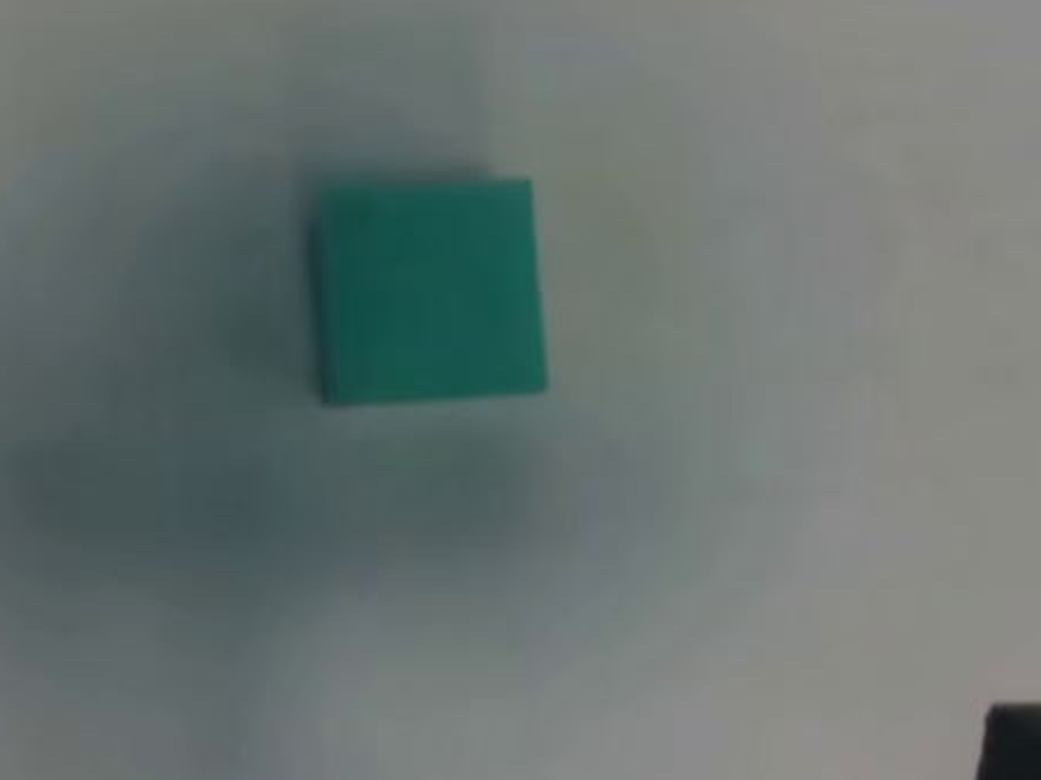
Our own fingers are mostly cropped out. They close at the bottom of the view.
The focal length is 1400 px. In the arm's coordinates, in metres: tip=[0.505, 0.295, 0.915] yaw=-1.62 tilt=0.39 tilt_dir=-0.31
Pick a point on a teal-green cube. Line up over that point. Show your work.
Teal-green cube: at (431, 288)
Where the gripper would land: (316, 532)
Offset right in the picture ≈ 0.019 m
Offset up in the picture ≈ 0.049 m
Picture right, in the arm's axes = (cos(yaw), sin(yaw)) = (cos(-1.62), sin(-1.62)) = (-0.049, -0.999)
Picture up, in the arm's axes = (-sin(yaw), cos(yaw)) = (0.999, -0.049)
Move = offset right × picture right + offset up × picture up = 0.019 × (-0.049, -0.999) + 0.049 × (0.999, -0.049) = (0.048, -0.021) m
Goal = tip + move = (0.505, 0.295) + (0.048, -0.021) = (0.553, 0.274) m
Length of the move = √(0.048² + (-0.021)²) = 0.052 m
Lined up to begin with (within 0.02 m)? 0.052 ≥ 0.02, so no
